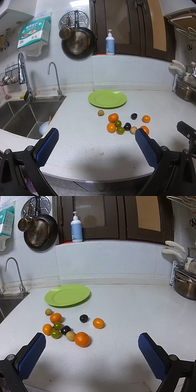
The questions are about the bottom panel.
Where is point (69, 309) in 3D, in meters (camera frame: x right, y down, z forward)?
(-0.113, 0.062, 0.430)

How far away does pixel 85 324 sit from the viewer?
35.5 cm

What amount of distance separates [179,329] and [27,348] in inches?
16.30

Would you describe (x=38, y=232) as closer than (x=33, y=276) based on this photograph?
Yes

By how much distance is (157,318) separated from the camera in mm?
361

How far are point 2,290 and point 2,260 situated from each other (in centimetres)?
25.2

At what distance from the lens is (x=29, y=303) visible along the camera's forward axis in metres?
0.480

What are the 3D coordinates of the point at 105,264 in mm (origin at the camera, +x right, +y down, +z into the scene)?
(45, -165, 614)

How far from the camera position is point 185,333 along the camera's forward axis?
277mm

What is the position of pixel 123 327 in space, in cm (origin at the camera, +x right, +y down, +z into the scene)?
(7.9, 10.5, 33.4)

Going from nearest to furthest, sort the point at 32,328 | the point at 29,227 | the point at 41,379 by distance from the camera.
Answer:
the point at 41,379, the point at 32,328, the point at 29,227

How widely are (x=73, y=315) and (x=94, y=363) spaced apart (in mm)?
207

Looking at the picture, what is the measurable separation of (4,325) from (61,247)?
486 millimetres

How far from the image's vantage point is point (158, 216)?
0.523m

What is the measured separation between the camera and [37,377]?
17.6 centimetres

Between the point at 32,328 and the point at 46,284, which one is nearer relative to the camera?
the point at 32,328

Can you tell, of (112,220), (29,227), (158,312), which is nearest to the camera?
(158,312)

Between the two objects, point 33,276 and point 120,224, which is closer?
point 120,224

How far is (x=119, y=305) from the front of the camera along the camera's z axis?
45.0 cm

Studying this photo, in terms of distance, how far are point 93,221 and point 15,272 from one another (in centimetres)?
62.7

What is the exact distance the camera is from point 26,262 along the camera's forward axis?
23.52 inches

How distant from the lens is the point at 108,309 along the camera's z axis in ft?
1.393

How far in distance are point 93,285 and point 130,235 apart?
1.252 ft
